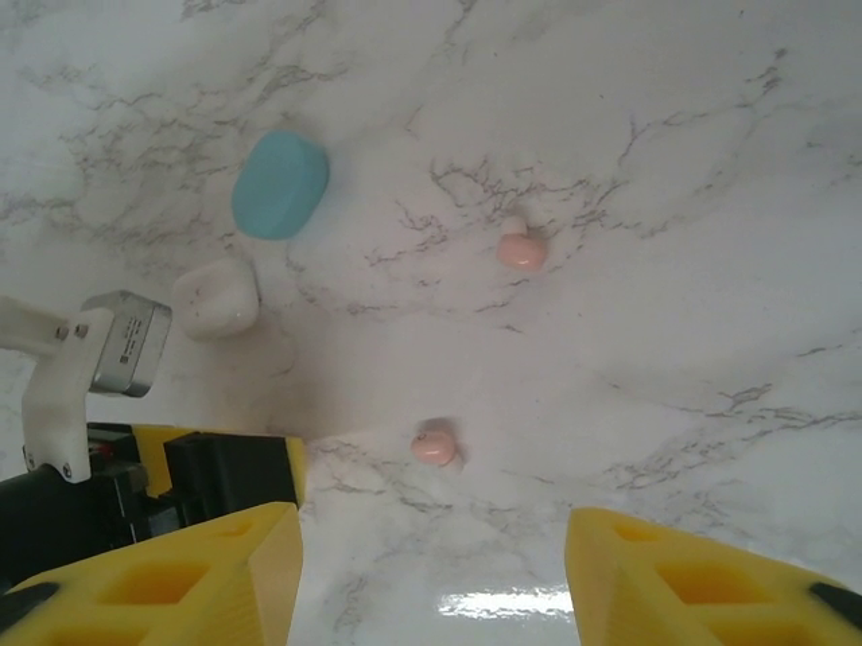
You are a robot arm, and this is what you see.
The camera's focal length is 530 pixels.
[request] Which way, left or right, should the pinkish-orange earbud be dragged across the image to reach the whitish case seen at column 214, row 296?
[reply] Left
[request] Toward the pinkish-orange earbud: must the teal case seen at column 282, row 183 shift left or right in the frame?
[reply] Right
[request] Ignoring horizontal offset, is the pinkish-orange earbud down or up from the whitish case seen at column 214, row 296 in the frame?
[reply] Down
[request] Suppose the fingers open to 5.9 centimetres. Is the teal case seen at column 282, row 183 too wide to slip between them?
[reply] Nope
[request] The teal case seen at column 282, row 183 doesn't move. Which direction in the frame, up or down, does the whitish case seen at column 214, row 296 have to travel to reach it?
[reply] Up
